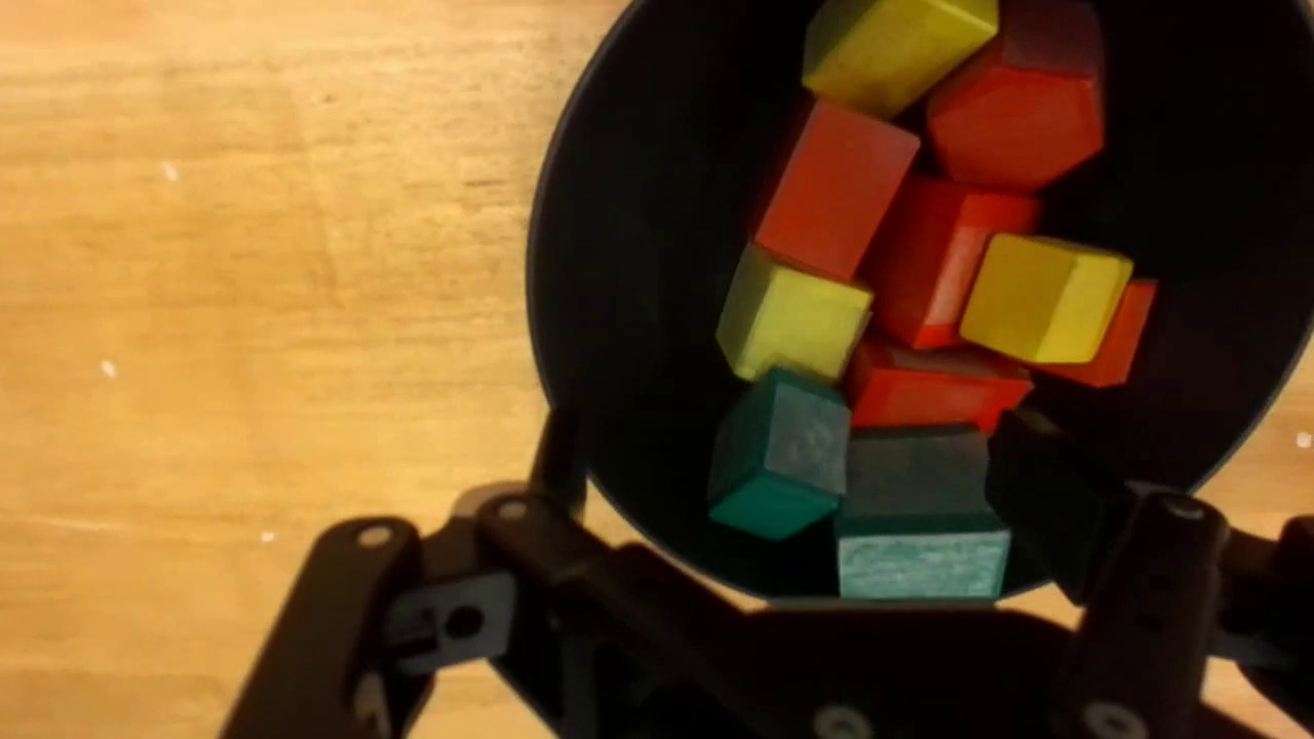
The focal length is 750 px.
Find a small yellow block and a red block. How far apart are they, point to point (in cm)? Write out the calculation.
Small yellow block: at (1047, 290), depth ≈ 17.6 cm
Red block: at (947, 217), depth ≈ 18.4 cm
Gap across the image ≈ 2.8 cm
Depth gap = 18.4 - 17.6 = 0.8 cm
Total distance = √(gap across the image² + depth gap²) = √(2.8² + 0.8²) = 2.9 cm
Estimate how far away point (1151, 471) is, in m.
0.190
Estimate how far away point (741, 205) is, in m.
0.218
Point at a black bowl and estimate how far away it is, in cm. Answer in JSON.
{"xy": [1193, 196], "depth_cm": 18.4}
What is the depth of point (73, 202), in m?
0.227
